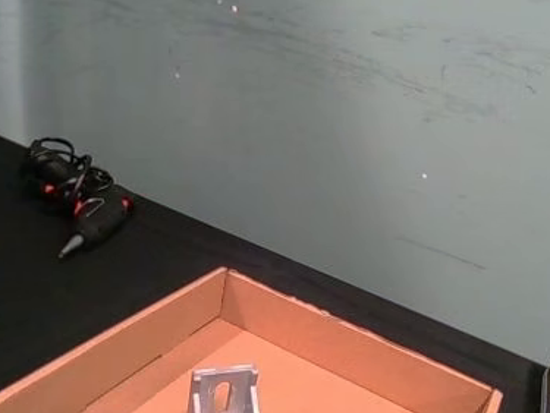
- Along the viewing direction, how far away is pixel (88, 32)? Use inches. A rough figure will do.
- 38 inches
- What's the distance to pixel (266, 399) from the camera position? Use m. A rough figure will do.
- 0.34 meters
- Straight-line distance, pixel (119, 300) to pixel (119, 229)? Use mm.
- 116 millimeters
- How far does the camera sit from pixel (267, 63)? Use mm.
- 808 millimeters
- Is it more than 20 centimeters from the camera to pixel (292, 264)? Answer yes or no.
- yes
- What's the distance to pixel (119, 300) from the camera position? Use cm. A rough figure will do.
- 42 centimeters
